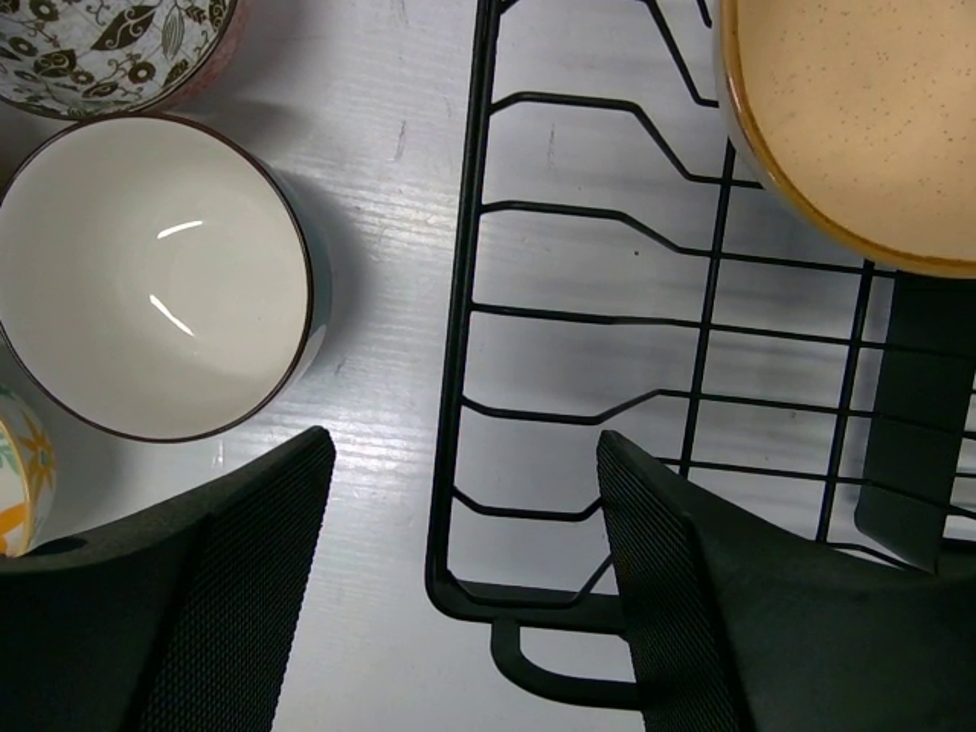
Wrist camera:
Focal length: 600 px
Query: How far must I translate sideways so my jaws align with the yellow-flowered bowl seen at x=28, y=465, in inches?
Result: left: 6.9 in
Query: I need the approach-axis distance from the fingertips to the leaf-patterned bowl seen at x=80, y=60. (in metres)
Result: 0.164 m
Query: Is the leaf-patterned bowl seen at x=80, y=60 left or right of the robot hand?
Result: left
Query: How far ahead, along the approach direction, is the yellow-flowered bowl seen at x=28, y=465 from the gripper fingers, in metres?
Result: 0.035 m
